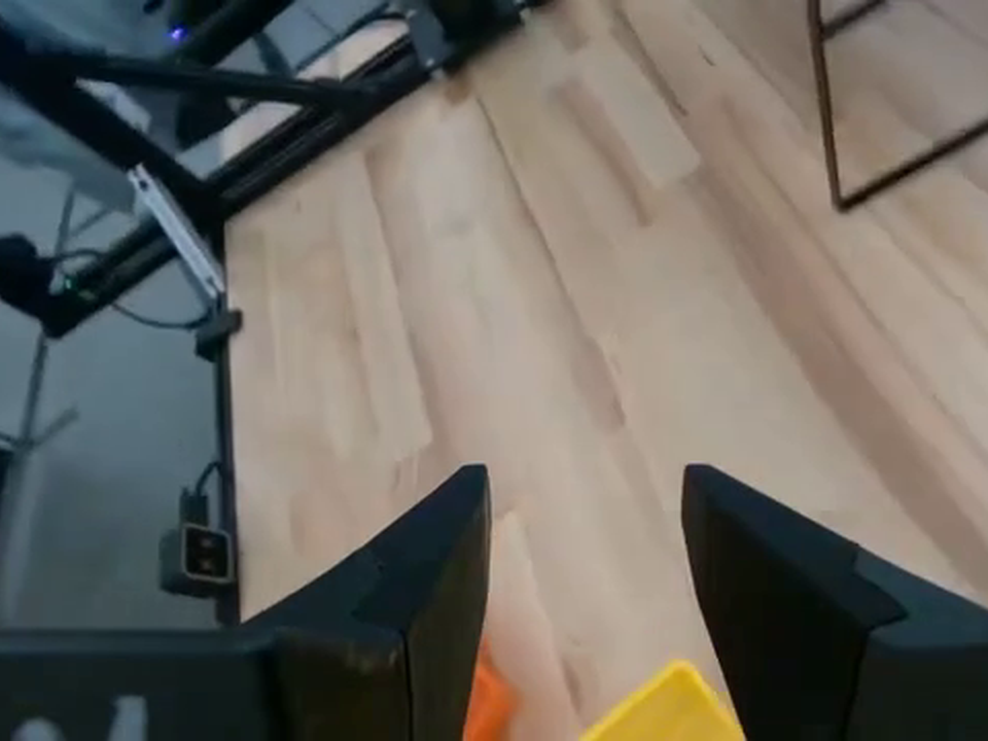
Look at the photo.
### How much reach is still needed along the approach axis to get level with the loose yellow basket located at 672,707?
A. 5.0 centimetres
B. 10.5 centimetres
C. 7.3 centimetres
D. 15.3 centimetres
D. 15.3 centimetres

### How far do I need to slide sideways to line up with the loose yellow basket located at 672,707?
A. right 5.8 centimetres
B. left 5.8 centimetres
A. right 5.8 centimetres

### Homework: given the wrist camera view, must the robot's hand move up or down to point directly at the loose yellow basket located at 672,707?
A. up
B. down
B. down

